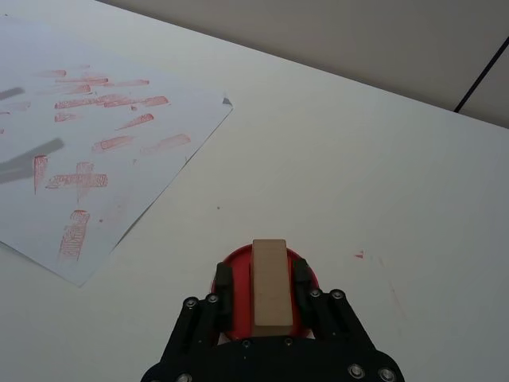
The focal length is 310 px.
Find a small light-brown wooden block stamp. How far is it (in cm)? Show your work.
Position in the image: (270, 263)
Edges: (253, 287), (290, 286)
Span in the image = √((290 - 253)² + (287 - 286)²) = 37 px
Physical span ≈ 1.8 cm
Distance = focal length · physical span / span in the image = 310 · 1.8 / 37 = 15.1 cm
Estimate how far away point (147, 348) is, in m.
0.169
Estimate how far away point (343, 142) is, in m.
0.285
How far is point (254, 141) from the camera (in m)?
0.277
